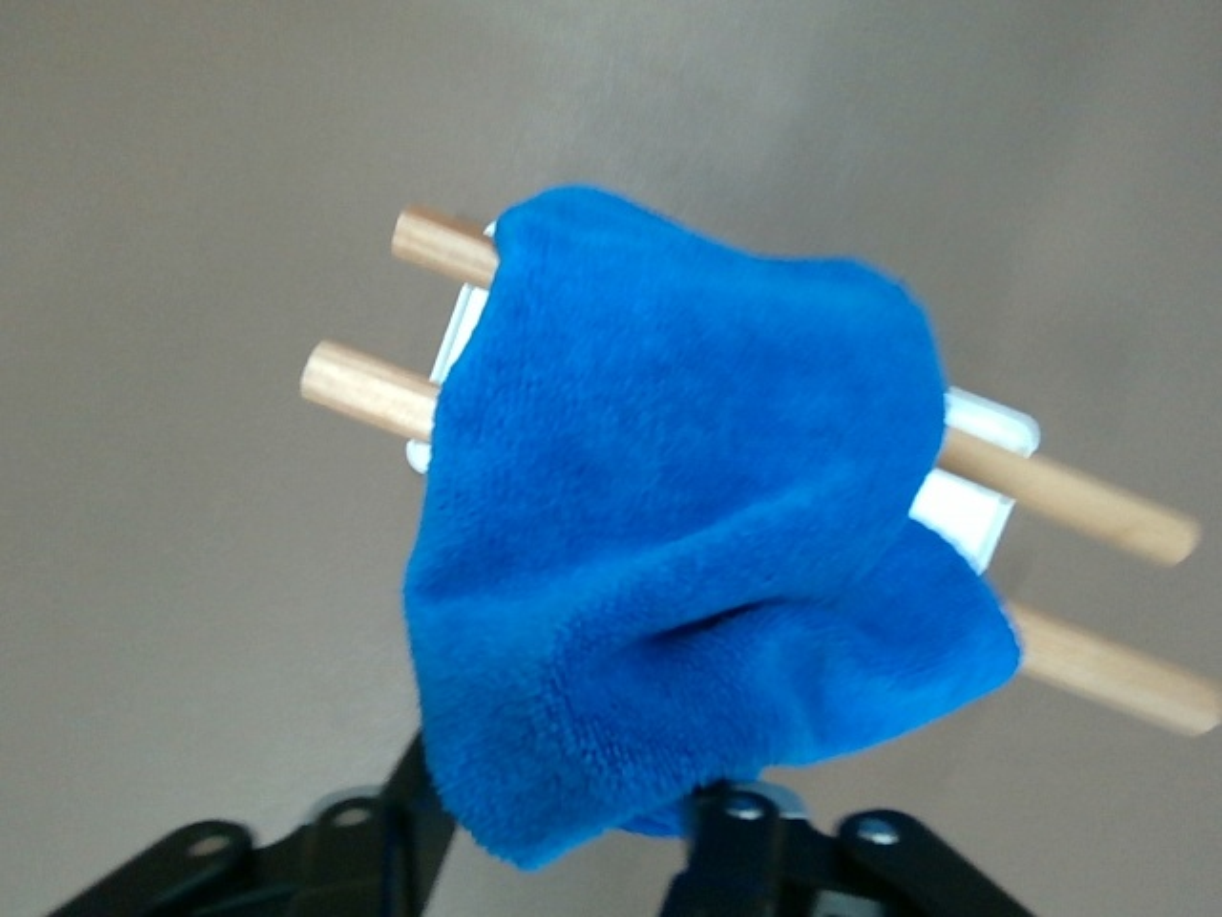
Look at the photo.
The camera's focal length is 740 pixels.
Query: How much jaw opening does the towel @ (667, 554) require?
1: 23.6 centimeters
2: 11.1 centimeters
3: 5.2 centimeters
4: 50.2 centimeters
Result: 2
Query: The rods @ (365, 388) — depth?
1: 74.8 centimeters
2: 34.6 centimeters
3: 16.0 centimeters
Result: 3
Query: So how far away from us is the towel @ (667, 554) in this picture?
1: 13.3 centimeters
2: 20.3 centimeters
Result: 1
